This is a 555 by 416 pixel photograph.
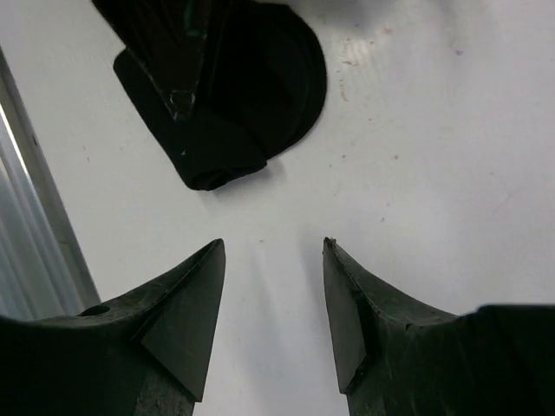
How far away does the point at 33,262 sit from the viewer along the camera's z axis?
0.261 meters

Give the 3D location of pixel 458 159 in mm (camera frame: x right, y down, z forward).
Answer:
(104, -28, 203)

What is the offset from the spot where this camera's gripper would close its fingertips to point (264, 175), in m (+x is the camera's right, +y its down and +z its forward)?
(-0.008, -0.039, 0.074)

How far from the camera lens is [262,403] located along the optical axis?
254mm

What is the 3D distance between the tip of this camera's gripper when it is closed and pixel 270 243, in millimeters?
82

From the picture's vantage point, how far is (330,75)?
8.13 inches

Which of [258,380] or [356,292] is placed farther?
[258,380]

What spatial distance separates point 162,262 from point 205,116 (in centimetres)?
11.2

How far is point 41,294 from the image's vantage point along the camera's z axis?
0.869 feet

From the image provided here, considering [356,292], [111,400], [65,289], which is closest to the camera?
[111,400]

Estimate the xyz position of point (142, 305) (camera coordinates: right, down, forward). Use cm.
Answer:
(-3.4, 2.4, 8.1)

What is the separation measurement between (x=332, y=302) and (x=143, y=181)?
17.2 centimetres

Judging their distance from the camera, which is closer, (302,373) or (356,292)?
(356,292)

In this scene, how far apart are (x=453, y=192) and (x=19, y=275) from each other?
1.059ft

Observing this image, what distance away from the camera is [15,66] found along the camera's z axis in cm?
23.7

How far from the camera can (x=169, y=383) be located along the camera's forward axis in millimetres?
81

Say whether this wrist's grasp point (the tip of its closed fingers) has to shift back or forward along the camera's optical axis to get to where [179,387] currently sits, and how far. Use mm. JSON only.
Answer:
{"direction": "back", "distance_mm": 60}

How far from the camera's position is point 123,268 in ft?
0.827

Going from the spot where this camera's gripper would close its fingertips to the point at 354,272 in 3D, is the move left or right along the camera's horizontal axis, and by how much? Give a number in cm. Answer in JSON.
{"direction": "right", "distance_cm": 2.7}

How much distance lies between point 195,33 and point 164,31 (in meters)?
0.017

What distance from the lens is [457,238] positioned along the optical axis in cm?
21.1

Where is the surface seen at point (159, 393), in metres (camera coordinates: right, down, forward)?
(-0.028, 0.043, 0.076)

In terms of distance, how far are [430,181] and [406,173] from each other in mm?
15

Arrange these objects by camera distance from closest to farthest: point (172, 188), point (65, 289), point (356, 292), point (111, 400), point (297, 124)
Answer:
1. point (111, 400)
2. point (356, 292)
3. point (297, 124)
4. point (172, 188)
5. point (65, 289)

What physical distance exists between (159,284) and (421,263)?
0.173 m

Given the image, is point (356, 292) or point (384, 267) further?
point (384, 267)

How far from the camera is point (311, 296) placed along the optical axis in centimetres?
23.3
